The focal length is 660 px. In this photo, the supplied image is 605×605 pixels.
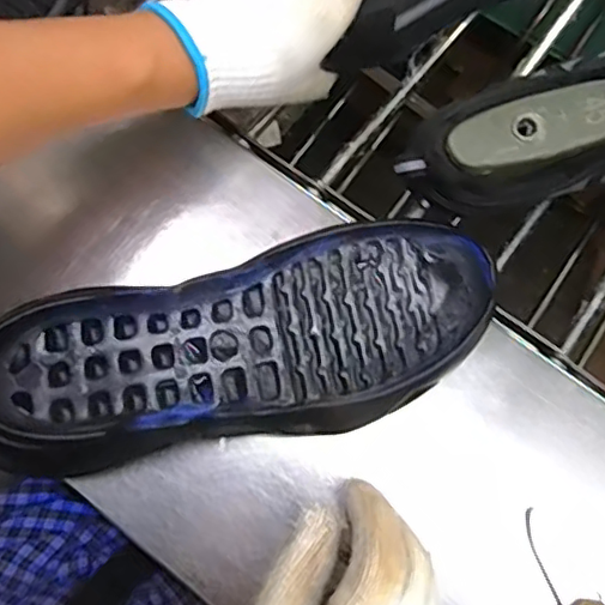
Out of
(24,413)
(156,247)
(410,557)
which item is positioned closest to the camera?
(410,557)

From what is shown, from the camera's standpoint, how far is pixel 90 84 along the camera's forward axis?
0.349 m

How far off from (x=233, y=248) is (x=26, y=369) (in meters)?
0.145

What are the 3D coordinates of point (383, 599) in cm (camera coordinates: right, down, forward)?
(4.0, 13.9, 33.5)

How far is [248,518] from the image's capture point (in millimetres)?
419

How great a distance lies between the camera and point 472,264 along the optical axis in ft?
1.341

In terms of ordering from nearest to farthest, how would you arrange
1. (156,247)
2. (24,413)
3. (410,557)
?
(410,557), (24,413), (156,247)

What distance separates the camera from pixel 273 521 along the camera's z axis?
0.419 meters

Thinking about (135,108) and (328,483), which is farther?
(328,483)

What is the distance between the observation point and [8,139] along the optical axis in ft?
1.108

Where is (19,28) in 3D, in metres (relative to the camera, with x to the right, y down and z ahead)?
(-0.146, -0.142, 0.337)

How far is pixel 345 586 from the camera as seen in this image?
13.48 inches

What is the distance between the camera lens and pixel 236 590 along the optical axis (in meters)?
0.413

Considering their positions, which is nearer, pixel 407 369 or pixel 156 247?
pixel 407 369

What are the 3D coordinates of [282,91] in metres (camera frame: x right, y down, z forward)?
(-0.014, -0.145, 0.441)

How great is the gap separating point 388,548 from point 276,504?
0.322ft

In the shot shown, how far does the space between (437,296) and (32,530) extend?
370 millimetres

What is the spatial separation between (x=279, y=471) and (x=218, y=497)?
0.039 m

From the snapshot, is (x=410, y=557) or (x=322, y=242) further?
(x=322, y=242)

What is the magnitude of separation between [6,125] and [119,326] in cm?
14.2

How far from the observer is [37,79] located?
33.0 centimetres

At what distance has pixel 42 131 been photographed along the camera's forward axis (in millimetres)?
350

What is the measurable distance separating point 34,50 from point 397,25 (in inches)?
9.71
